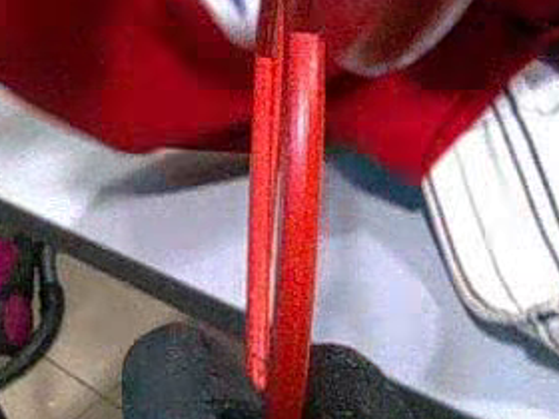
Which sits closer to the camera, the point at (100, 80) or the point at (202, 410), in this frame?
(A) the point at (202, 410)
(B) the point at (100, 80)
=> (A)
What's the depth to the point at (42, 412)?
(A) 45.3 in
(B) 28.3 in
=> (A)
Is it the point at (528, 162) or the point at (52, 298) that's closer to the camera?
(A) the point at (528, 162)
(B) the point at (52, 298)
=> (A)
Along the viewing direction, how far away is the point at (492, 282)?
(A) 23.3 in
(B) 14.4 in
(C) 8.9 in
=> (C)
